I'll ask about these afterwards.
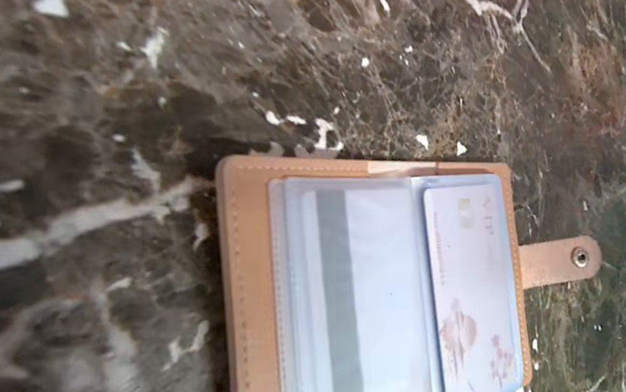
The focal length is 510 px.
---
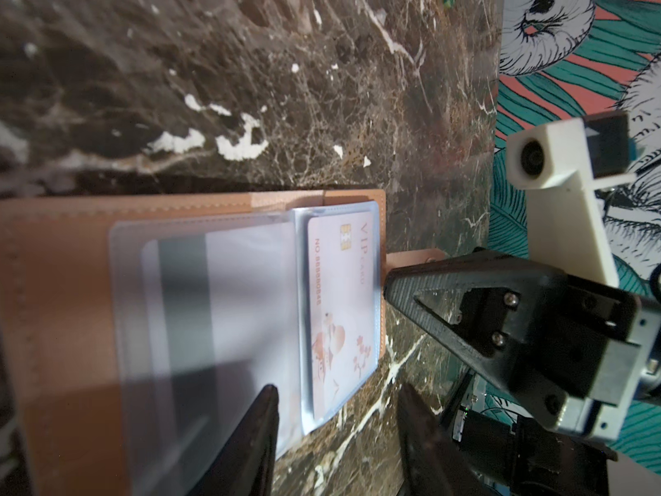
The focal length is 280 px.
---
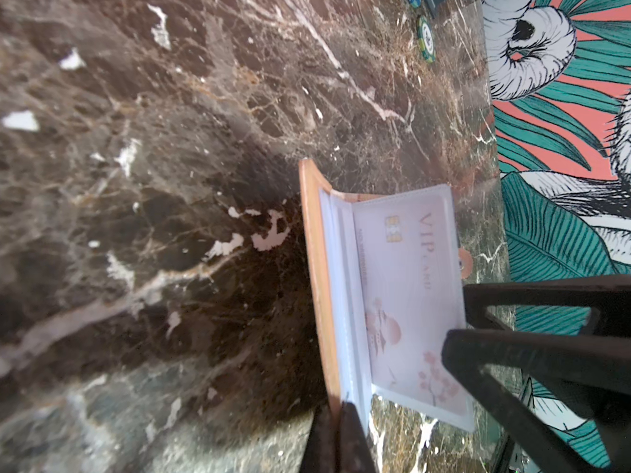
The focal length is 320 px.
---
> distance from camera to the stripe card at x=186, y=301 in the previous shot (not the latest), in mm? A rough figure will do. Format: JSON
{"estimate_mm": 80}
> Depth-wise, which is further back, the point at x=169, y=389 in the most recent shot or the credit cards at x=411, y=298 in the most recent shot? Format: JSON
{"estimate": "credit cards at x=411, y=298 in the most recent shot"}
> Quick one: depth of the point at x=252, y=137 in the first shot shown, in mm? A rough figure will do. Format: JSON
{"estimate_mm": 164}
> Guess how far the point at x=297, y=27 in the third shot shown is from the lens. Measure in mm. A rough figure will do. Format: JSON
{"estimate_mm": 161}
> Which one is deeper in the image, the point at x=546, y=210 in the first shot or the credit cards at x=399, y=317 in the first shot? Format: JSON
{"estimate": "point at x=546, y=210 in the first shot"}
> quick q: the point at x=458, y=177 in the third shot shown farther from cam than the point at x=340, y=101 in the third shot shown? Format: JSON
{"estimate": true}
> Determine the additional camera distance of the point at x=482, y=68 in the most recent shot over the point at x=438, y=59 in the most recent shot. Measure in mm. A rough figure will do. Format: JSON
{"estimate_mm": 187}
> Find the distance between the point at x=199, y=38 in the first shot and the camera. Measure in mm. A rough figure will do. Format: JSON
{"estimate_mm": 157}
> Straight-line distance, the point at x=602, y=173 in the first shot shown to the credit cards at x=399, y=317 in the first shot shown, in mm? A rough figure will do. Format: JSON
{"estimate_mm": 256}
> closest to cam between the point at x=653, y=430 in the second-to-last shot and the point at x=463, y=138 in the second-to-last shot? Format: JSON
{"estimate": "point at x=463, y=138 in the second-to-last shot"}
